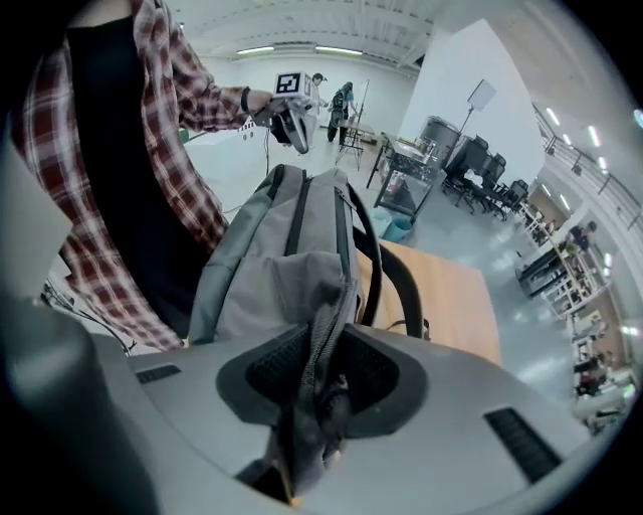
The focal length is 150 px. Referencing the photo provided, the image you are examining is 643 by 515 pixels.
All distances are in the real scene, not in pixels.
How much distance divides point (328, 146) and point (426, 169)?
3.051 m

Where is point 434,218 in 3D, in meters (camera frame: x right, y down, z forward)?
(1.446, -0.445, 1.723)

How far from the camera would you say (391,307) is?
0.399m

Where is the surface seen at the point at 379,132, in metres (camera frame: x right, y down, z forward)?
(2.026, -4.476, 4.597)

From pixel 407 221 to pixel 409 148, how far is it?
0.837 metres

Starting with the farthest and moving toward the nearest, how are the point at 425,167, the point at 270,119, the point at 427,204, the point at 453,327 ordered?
the point at 427,204, the point at 425,167, the point at 453,327, the point at 270,119

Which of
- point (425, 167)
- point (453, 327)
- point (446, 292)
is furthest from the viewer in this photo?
point (425, 167)

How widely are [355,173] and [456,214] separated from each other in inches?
74.26

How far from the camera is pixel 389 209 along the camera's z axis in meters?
1.536

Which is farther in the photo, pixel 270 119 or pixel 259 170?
pixel 259 170

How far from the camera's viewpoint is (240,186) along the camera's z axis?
2015 millimetres

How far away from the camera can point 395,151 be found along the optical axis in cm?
106.0

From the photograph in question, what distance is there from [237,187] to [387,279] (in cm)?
239.7

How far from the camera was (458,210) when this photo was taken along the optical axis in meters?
2.006

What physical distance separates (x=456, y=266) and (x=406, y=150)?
129.8 centimetres

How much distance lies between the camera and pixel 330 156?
2915 millimetres

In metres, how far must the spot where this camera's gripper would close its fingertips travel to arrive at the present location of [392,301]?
0.375

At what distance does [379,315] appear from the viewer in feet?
1.262

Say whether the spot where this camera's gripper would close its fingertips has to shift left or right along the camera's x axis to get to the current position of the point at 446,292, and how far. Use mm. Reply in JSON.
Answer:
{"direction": "right", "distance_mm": 434}

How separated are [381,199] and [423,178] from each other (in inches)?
18.59

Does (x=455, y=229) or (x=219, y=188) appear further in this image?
(x=219, y=188)

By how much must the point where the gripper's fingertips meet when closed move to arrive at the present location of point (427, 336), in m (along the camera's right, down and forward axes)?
(0.296, 0.184, 0.241)

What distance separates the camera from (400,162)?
1089 mm

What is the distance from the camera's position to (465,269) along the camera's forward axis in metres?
0.519

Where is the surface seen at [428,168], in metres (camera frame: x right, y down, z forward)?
(0.891, -0.723, 1.056)

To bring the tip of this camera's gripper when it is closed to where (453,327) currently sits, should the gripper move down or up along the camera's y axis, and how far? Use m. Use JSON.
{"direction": "down", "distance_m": 0.185}

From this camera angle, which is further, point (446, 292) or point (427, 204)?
point (427, 204)
